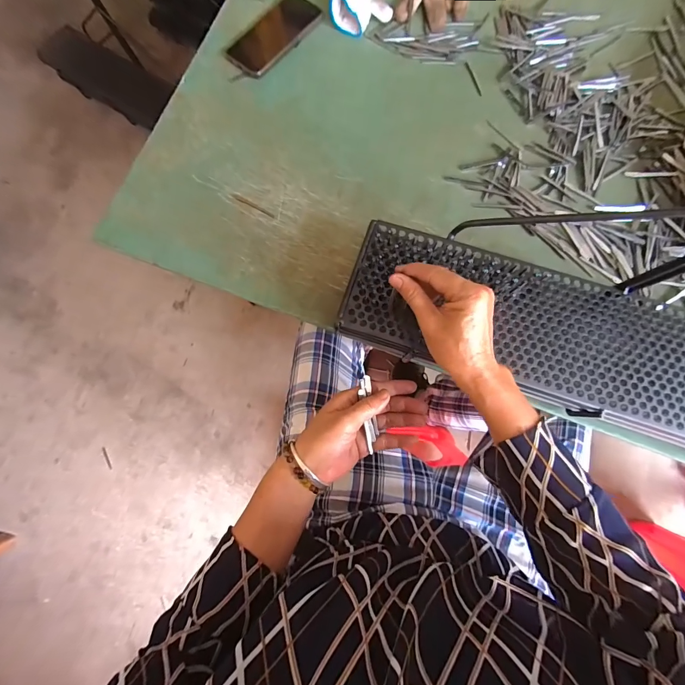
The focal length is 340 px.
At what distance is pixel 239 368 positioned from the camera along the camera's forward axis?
1076 mm

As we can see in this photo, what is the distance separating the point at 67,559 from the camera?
1.043 metres

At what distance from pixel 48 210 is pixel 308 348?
48.44 inches

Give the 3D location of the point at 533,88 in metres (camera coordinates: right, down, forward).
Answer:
(0.296, -0.394, 0.515)

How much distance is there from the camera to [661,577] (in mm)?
246

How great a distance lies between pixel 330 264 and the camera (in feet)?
1.575

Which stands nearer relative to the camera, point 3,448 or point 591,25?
point 591,25

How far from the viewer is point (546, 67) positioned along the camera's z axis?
0.524 m

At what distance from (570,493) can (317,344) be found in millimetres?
369

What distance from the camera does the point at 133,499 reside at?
3.480 ft

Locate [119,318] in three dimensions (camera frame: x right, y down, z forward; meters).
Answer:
(-0.705, -0.077, 1.105)

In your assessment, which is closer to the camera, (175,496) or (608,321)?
(608,321)

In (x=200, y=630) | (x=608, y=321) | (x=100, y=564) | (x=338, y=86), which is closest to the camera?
(x=200, y=630)

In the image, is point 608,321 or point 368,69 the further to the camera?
point 368,69

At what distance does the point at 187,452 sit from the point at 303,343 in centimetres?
72.0

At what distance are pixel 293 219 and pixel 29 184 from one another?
126.9 centimetres

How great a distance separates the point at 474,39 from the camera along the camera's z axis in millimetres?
539

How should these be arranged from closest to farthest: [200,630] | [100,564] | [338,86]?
[200,630] < [338,86] < [100,564]

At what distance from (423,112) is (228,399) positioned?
89.7cm

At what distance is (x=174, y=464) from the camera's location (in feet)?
3.450

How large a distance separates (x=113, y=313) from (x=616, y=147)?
4.275ft

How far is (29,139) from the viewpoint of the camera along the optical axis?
3.949ft

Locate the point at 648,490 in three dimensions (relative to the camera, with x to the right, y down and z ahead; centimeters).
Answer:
(87.0, 42.0, 97.5)
